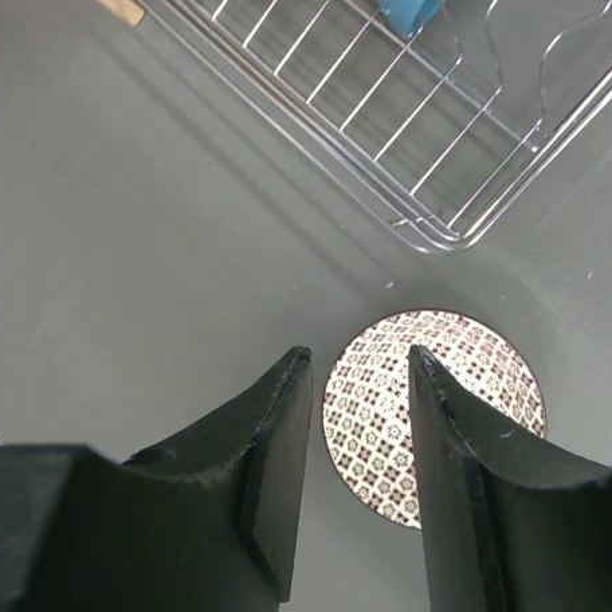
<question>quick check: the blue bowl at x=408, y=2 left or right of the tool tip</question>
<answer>right</answer>
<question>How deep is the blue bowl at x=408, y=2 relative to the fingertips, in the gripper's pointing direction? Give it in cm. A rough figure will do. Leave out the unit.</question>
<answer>20</answer>
